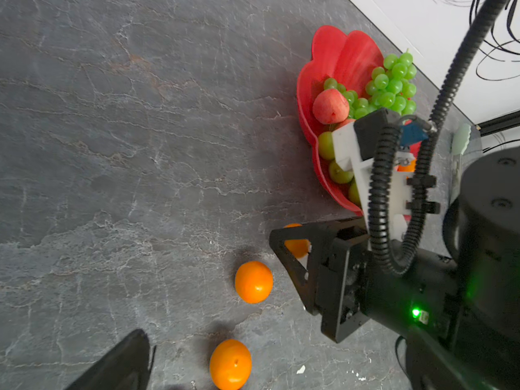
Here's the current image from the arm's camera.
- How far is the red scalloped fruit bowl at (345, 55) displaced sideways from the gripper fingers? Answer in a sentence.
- The arm's lateral step to align the jaws with the red scalloped fruit bowl at (345, 55) is 0.092 m right.
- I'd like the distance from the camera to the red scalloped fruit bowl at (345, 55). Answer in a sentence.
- Seen from the camera, the red scalloped fruit bowl at (345, 55) lies at a depth of 0.377 m.
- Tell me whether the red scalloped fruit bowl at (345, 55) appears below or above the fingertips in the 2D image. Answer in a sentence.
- The red scalloped fruit bowl at (345, 55) appears above the fingertips in the 2D image.
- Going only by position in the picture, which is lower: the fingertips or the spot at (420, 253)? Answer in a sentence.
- In the picture, the fingertips appear lower than the spot at (420, 253).
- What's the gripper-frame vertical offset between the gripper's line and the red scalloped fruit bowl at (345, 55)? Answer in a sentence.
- The vertical component of the red scalloped fruit bowl at (345, 55)'s offset from the gripper axis, in the wrist image, is 0.063 m up.
